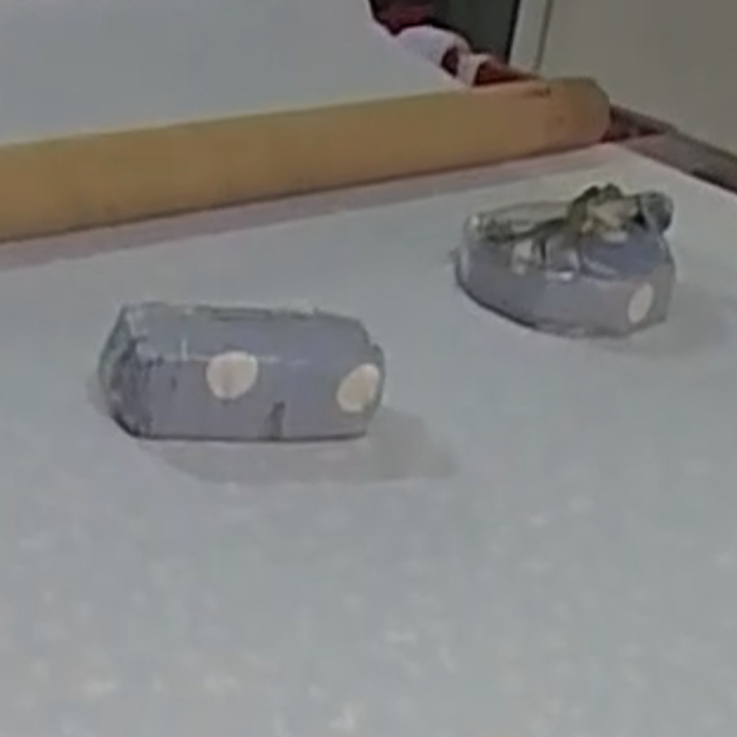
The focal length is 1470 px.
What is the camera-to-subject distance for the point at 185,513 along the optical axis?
1.175m

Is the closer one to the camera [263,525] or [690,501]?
[263,525]

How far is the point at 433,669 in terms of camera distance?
1058mm

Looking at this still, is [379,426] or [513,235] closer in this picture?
[379,426]

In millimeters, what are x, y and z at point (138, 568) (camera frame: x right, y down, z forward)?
(-172, 149, 1087)

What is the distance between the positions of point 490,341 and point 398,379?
0.193 m

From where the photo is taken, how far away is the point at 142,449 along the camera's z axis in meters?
1.266

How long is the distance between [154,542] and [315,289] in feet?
1.842

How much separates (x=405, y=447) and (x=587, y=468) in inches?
6.75

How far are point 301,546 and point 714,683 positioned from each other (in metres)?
0.324

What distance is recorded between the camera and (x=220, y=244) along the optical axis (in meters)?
1.644

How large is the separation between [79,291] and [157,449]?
11.82 inches

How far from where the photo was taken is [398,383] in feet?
4.708

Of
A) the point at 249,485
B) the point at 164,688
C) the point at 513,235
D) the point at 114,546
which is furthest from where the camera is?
the point at 513,235

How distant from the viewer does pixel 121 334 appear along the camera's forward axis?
1.252m

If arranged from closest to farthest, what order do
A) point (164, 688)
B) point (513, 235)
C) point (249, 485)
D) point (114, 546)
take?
1. point (164, 688)
2. point (114, 546)
3. point (249, 485)
4. point (513, 235)

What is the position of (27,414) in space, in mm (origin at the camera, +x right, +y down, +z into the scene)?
(-308, 42, 1306)

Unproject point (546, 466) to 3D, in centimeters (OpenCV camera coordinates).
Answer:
(16.2, 9.0, 135.7)

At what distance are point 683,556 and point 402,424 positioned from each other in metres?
0.278

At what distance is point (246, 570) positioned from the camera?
111.5 centimetres

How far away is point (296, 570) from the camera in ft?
3.713

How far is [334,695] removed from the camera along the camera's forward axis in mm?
992

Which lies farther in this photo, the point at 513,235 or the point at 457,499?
the point at 513,235
